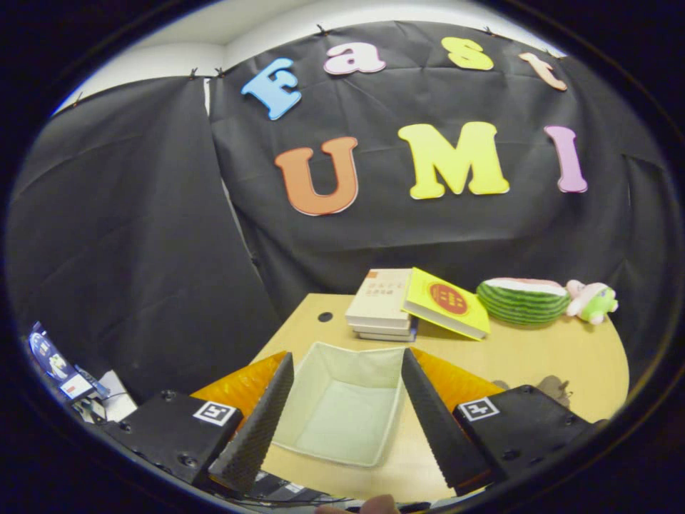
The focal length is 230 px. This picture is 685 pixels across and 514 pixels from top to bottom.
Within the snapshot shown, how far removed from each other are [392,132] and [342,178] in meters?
0.260

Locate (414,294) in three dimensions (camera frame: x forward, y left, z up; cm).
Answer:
(56.3, -18.6, -11.0)

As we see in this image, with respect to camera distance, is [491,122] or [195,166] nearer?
[491,122]

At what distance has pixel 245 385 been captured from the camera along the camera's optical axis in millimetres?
94

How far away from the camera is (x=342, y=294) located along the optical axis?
0.970 meters

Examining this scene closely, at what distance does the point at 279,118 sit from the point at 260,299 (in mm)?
936

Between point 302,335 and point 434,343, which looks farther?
point 302,335

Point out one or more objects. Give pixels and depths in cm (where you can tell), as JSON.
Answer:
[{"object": "yellow book", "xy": [447, 300], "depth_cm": 57.0}, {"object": "watermelon-slice toy", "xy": [523, 299], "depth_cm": 46.0}, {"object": "storage box", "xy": [340, 407], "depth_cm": 41.0}, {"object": "small plush toy", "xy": [590, 299]}, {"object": "wooden table", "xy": [544, 357]}]

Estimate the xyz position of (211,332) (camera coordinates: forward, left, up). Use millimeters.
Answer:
(824, 565, -370)

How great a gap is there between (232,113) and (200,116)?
0.153m

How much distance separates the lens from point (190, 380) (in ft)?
2.277

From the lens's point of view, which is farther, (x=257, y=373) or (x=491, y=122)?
(x=491, y=122)

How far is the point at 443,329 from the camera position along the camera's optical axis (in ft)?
2.005

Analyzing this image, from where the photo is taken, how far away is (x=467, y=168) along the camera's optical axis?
0.624m

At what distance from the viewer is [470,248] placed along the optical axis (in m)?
0.723

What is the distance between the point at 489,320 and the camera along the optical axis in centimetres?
58.2

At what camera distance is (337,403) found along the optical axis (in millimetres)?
422

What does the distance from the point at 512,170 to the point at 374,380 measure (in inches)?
32.66
